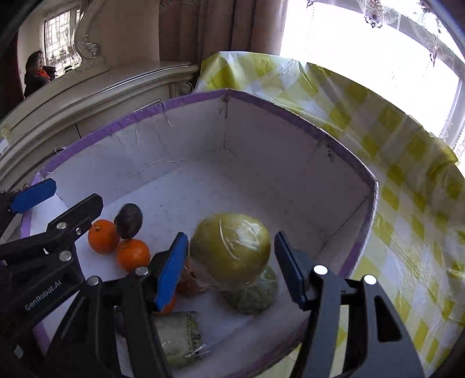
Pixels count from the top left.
**Would the camera flash's light be stronger by the time it reached the dark brown fruit at (128, 221) than at the plastic-wrapped green fruit at (230, 247)?**
no

**Suppose the plastic-wrapped green fruit at (230, 247) and the dark brown fruit at (128, 221) swapped spots. In the image, which side of the dark brown fruit at (128, 221) would the plastic-wrapped green fruit at (230, 247) then be on: left or right?**
left

**Which way would you flick the dark brown fruit at (128, 221), left or right from the camera's view, to shrink its gap to the plastic-wrapped green fruit at (230, 247)?**
right

